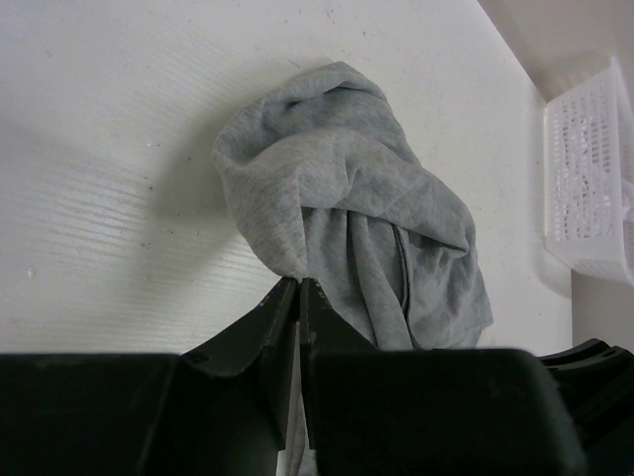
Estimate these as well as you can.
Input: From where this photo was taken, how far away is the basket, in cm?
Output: 59.3cm.
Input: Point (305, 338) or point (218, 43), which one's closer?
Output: Point (305, 338).
